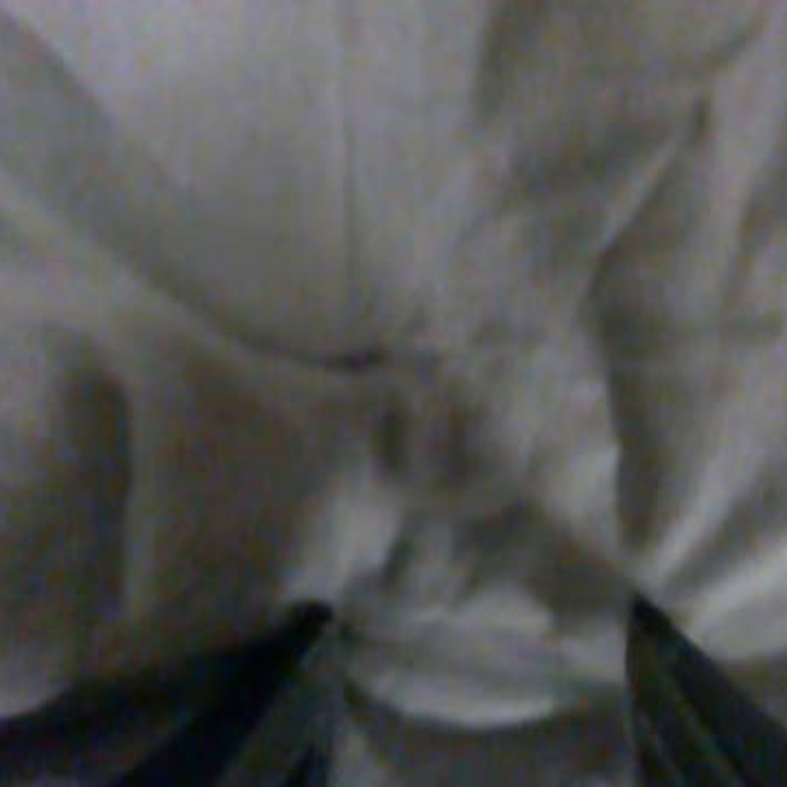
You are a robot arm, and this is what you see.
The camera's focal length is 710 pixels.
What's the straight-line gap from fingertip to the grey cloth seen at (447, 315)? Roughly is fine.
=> 2 inches
